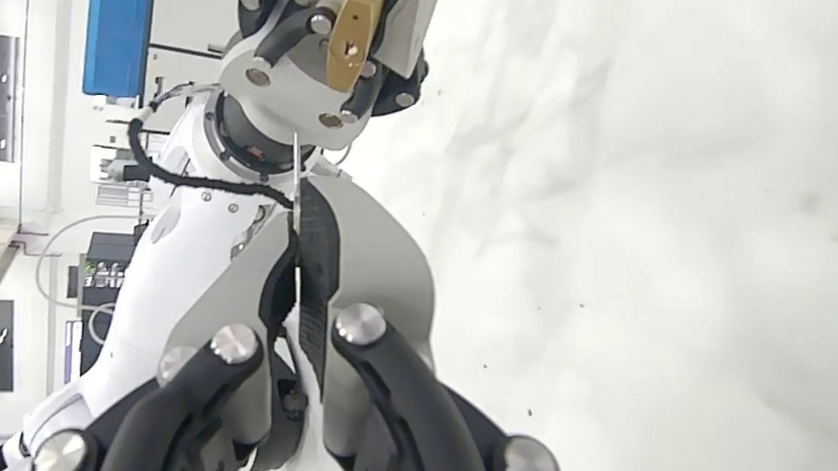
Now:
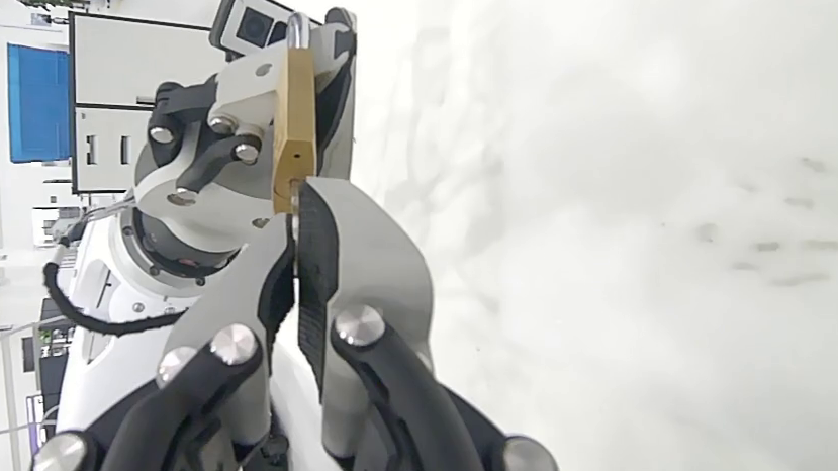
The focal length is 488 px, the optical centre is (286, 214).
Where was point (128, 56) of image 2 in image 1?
[205, 1]
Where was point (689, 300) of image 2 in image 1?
[779, 270]
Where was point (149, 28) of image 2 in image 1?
out of view
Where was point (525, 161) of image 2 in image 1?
[624, 118]
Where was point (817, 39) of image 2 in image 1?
out of view
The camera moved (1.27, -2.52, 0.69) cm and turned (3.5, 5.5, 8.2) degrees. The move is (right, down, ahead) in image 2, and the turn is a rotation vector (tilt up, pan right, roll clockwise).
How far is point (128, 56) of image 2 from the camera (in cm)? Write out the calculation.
Match in image 1: (205, 1)
Lens distortion: small
With the camera's turn undone = (205, 1) rotated by (-3.5, -5.5, -8.2) degrees = (131, 48)
Disparity in y = 48 - 56 = -8 px, too small to triangulate
Estimated depth ≈ 180.4 cm
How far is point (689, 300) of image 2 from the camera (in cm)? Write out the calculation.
Match in image 1: (779, 270)
Lens distortion: too large to triangulate
Estimated depth ≈ 17.8 cm
